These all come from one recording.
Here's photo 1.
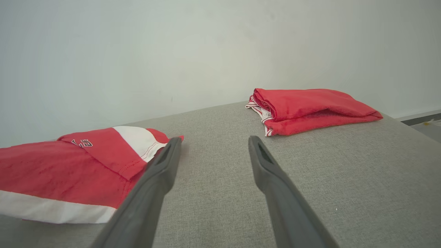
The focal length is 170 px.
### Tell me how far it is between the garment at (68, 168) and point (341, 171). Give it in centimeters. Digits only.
34.7

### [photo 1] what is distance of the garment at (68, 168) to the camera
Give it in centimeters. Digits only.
20.4

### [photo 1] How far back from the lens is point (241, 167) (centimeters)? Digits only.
24.3

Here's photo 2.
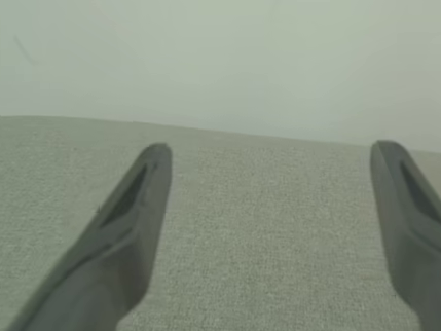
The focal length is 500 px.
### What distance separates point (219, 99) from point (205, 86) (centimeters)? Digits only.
2.4

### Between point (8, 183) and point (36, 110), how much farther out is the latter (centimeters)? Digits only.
27.9

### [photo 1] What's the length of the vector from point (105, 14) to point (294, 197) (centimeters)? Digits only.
67.9

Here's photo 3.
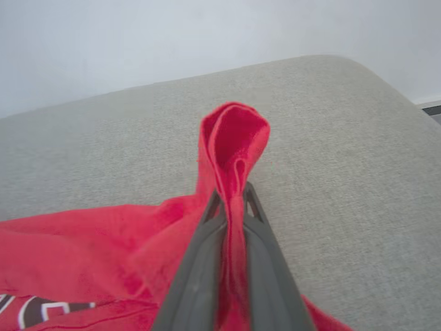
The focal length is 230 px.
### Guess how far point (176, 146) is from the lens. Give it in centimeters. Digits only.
23.9

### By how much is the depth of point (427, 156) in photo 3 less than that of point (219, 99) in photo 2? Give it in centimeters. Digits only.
45.2

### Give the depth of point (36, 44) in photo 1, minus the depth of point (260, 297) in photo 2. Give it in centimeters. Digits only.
21.7

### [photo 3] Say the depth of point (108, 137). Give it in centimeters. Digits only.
26.9

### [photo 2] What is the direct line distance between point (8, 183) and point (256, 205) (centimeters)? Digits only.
19.0

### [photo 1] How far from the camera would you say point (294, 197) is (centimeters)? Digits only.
6.8

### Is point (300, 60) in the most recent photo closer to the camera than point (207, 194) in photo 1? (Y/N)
N.

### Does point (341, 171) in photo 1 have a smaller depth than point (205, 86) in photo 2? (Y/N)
Y.

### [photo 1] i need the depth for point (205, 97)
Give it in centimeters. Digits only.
61.9

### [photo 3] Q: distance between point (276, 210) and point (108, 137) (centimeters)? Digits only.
20.8

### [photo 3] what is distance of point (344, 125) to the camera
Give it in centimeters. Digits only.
23.3

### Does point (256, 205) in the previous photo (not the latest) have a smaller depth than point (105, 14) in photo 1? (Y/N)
Y.

